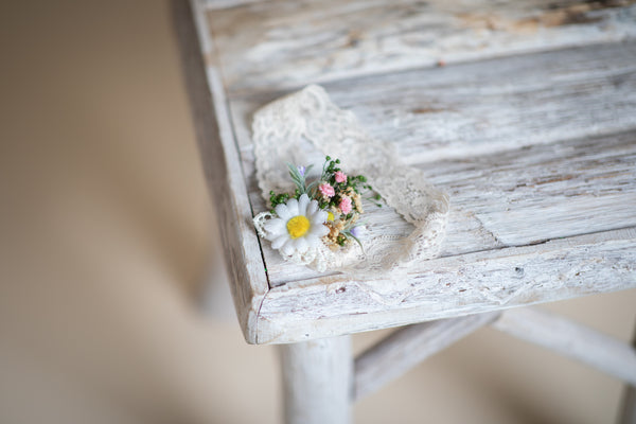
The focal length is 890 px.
State how much farther from the camera the point at (431,51) is than the floral arrangement at (317,211). (Unit: centimeters) Leave out the unit. Answer: 17.8
State how much farther from the camera the point at (418,125) is than the point at (575,277). (Unit: centimeters) Leave out the unit. Answer: 10.3
State how much farther from the camera the point at (441,14) is than the white lace fabric at (358,155). (Unit: centimeters) Leave out the unit. Answer: 13.5
i need the depth for the white daisy flower
(Unit: centimeters) Leave out the unit. Answer: 58.9
Taking depth into account, what's the distance between the white daisy flower at (296,226) and the floral arrangement at (317,211)? (Unit: centimeters) Leave out the unit. Answer: 1.8
